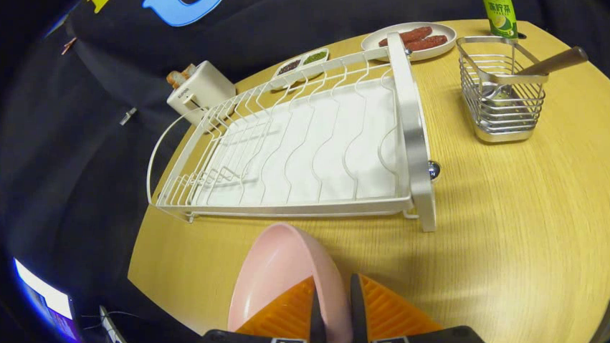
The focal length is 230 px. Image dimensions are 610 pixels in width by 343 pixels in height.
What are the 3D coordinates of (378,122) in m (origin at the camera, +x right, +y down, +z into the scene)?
(0.096, -0.076, 0.296)

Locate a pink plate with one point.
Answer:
[277, 275]

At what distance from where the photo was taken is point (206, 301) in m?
0.28

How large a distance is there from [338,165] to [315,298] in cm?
20.5

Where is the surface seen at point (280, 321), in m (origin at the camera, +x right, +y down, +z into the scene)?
(-0.014, 0.077, 0.086)

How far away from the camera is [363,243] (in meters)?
0.22

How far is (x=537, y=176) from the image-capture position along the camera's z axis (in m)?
0.15

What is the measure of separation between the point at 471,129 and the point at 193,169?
56.3 cm

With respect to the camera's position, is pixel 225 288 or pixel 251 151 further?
pixel 251 151

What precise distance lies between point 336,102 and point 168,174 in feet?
1.81

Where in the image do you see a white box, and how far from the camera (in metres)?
(201,89), 0.509 metres

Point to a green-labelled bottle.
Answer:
(496, 6)

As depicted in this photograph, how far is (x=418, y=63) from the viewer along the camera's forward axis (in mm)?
351

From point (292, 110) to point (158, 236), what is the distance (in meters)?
0.47

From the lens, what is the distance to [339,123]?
336 millimetres

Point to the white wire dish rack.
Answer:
(305, 146)

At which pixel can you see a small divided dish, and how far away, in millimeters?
[299,62], 550 millimeters

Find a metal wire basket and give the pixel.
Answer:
[506,96]

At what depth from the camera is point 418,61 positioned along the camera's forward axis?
1.159 ft

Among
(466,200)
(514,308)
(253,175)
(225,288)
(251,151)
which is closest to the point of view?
(514,308)

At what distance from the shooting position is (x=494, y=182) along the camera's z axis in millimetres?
176

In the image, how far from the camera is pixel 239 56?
2.300 feet
